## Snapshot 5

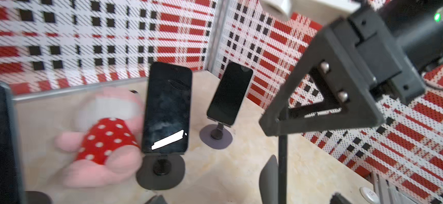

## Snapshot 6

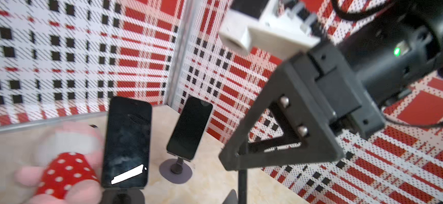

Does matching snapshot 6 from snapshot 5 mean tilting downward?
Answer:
no
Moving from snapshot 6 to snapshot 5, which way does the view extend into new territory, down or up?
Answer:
down
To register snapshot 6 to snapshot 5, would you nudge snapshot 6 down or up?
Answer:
up
